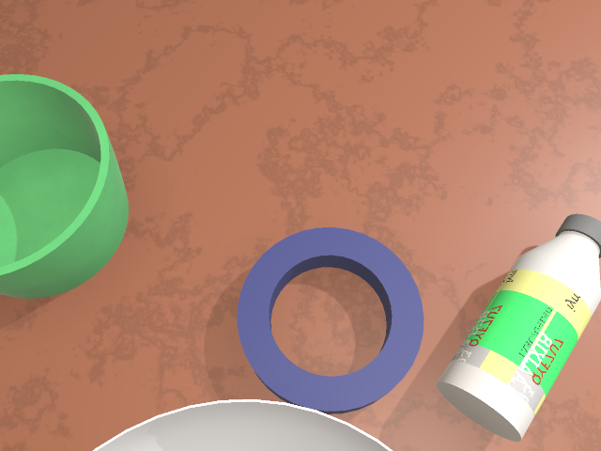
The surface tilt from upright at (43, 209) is 90 deg.
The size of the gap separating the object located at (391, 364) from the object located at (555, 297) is 0.017 m.
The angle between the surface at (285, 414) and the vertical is 18 deg.
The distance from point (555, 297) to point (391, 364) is 0.101 m.
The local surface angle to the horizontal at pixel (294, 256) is 0 deg.
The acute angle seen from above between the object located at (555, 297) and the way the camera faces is 38 deg.
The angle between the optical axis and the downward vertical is 23 deg.
